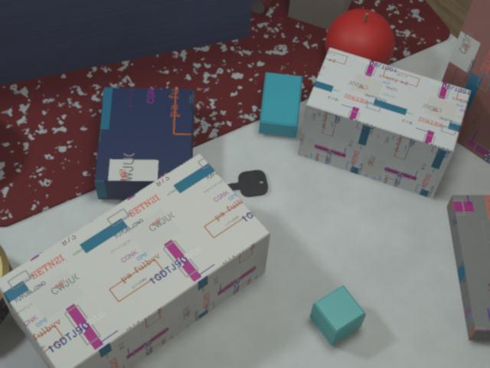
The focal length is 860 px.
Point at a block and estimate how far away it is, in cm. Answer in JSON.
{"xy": [280, 105], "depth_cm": 72.0}
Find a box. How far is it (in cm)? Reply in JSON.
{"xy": [382, 122], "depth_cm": 65.4}
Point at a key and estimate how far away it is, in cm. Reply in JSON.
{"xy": [251, 183], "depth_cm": 70.2}
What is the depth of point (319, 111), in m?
0.661
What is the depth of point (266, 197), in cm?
69.9
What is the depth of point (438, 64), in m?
0.778
